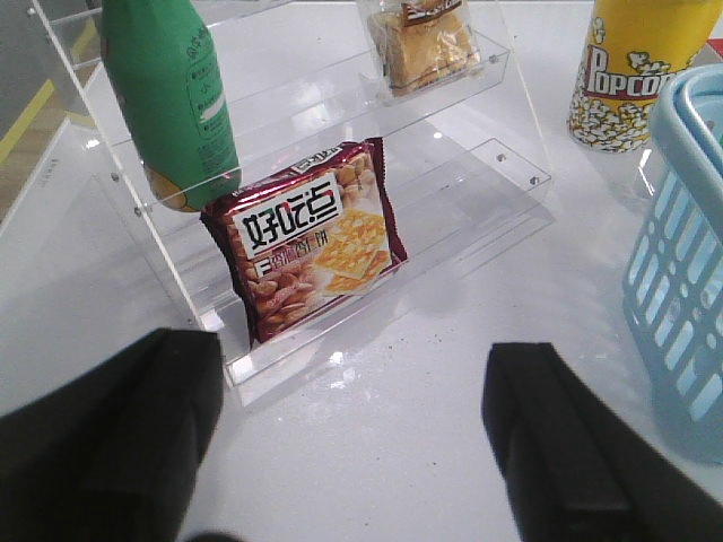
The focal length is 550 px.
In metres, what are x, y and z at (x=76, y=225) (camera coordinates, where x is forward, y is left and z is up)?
(0.534, 0.274, 0.020)

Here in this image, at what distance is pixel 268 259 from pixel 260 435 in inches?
4.93

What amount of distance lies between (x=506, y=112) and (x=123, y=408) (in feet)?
2.071

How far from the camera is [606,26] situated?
0.516m

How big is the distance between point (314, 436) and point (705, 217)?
28.0 centimetres

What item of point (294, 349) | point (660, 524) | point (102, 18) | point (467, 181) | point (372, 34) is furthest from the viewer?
point (467, 181)

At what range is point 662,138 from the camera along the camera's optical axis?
13.16 inches

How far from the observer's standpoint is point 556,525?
0.073m

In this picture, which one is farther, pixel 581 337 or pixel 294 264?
pixel 581 337

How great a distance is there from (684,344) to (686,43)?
28.5 cm

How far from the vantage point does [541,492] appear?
0.257ft

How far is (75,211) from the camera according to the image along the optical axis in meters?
0.546

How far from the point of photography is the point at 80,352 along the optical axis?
44.0 centimetres

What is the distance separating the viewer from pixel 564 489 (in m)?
0.072

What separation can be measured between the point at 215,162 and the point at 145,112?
56mm

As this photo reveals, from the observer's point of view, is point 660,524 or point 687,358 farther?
point 687,358

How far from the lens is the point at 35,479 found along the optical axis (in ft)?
0.224

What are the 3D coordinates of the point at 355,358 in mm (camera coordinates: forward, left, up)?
(434, 6, -88)

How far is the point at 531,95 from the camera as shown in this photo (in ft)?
2.219

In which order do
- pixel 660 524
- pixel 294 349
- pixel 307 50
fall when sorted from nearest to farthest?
pixel 660 524 < pixel 294 349 < pixel 307 50

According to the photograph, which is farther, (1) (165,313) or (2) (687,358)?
(1) (165,313)

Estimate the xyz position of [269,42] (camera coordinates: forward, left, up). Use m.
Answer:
(0.771, 0.129, 0.282)

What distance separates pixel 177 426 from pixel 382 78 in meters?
0.427
